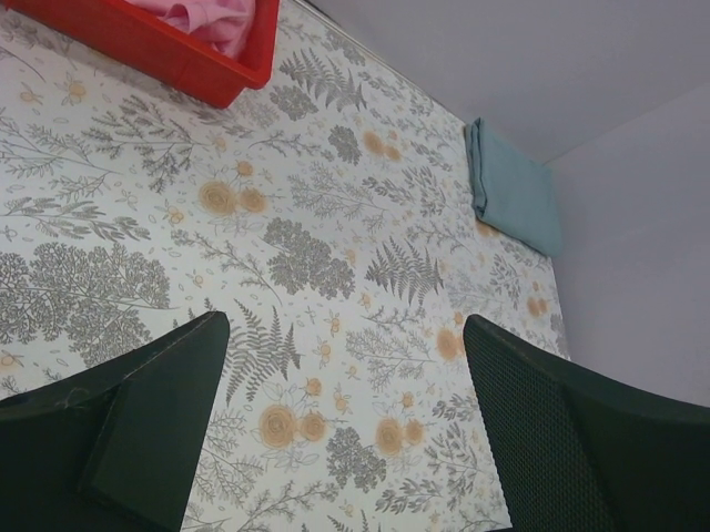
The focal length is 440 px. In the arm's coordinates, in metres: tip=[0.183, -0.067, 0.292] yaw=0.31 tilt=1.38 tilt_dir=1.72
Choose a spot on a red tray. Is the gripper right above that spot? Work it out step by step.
Red tray: at (114, 27)
Going straight down, the gripper lands at: (123, 408)
Gap right in the image ≈ -0.090 m
Gap up in the image ≈ 0.316 m
Image right, in the arm's axes = (cos(yaw), sin(yaw)) = (cos(0.31), sin(0.31)) = (0.952, 0.305)
Image up, in the arm's axes = (-sin(yaw), cos(yaw)) = (-0.305, 0.952)
Move = gap right × image right + gap up × image up = -0.090 × (0.952, 0.305) + 0.316 × (-0.305, 0.952) = (-0.182, 0.273) m
Target = tip + move = (0.183, -0.067) + (-0.182, 0.273) = (0.001, 0.206) m
Length of the move = √((-0.182)² + 0.273²) = 0.328 m
Lined up (within 0.02 m)? 0.328 ≥ 0.02, so no
